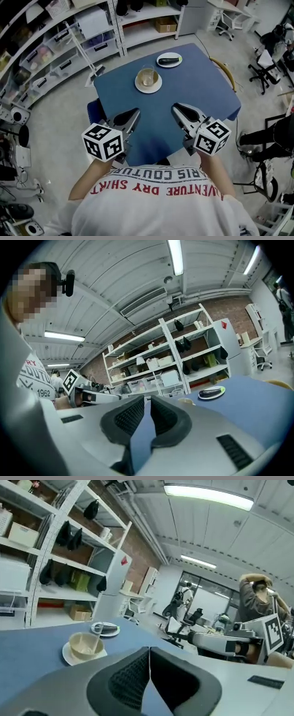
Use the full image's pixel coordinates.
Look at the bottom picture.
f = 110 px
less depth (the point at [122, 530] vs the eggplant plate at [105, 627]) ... The eggplant plate at [105, 627].
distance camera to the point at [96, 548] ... 6.0 feet.
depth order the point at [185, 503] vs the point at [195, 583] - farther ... The point at [195, 583].
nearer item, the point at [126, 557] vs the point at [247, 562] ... The point at [126, 557].
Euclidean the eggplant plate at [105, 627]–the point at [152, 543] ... 11.1 feet.
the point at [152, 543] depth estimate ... 10.8 feet.
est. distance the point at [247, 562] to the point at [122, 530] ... 11.8 feet.
